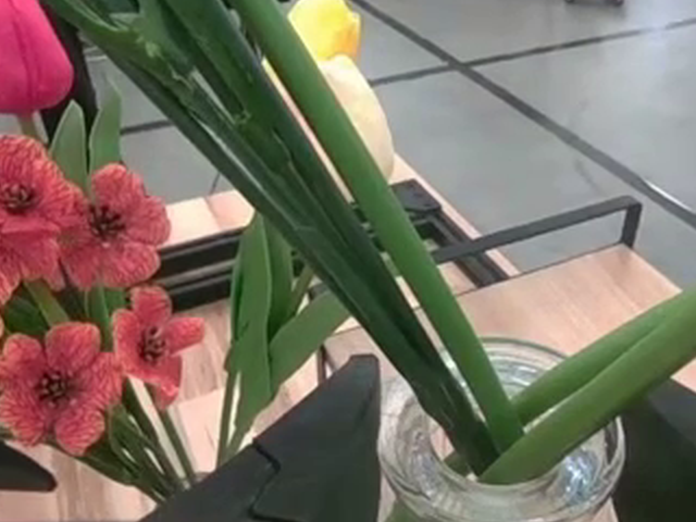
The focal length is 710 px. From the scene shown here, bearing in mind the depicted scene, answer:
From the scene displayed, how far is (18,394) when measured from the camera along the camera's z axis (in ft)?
0.64

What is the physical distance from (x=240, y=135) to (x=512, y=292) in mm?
319

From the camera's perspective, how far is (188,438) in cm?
51.1

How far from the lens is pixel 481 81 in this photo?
3.13 metres

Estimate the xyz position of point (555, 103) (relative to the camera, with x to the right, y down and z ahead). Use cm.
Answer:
(87.3, -66.1, 287.6)

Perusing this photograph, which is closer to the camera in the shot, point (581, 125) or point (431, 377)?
point (431, 377)

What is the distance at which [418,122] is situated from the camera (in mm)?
2869

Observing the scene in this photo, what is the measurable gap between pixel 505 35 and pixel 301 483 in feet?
12.25

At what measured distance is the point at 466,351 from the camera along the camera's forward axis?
0.09m

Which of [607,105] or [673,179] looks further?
[607,105]

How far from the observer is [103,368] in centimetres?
20.4

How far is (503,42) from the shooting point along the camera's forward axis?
3.47m

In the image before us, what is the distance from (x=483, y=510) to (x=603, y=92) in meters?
3.15

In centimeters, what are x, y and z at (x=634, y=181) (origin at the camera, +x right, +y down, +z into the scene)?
(99.9, -27.7, 236.6)

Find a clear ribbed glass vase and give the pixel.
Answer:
(499, 520)

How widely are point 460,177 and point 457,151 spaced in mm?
188

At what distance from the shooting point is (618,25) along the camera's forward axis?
140.91 inches

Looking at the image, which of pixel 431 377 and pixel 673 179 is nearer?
pixel 431 377
